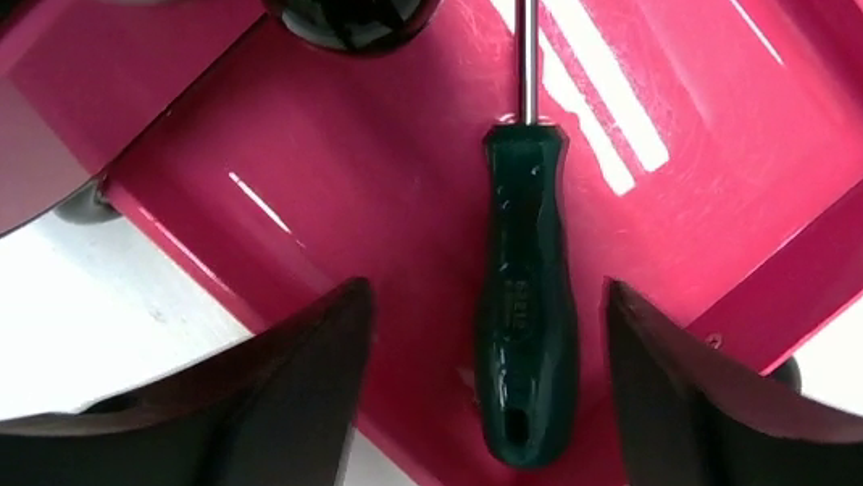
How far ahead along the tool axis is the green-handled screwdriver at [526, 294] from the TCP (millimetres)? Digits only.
13

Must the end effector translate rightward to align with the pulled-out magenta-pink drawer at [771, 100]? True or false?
true

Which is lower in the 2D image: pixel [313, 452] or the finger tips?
pixel [313, 452]

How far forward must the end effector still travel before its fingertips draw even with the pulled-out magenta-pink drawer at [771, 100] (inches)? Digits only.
2.6

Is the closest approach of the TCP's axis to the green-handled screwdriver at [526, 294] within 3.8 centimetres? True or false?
true

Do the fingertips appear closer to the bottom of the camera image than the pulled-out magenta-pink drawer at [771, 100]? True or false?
true

